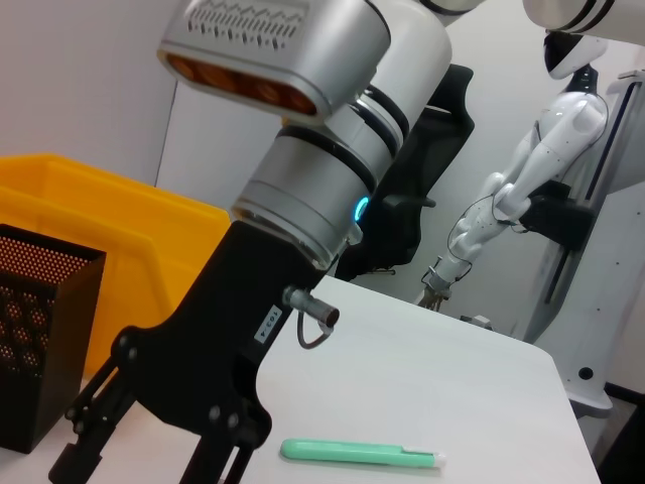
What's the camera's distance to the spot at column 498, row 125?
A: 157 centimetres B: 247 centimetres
B
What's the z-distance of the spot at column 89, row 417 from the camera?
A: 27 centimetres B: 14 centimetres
A
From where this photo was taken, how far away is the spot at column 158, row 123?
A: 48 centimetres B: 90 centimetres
B
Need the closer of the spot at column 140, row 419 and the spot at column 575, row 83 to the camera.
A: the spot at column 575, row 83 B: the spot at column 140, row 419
B
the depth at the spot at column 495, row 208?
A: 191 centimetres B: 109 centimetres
A
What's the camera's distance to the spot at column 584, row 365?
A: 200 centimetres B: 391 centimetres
A
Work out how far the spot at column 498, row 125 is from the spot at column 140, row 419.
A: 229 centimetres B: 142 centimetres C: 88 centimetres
A
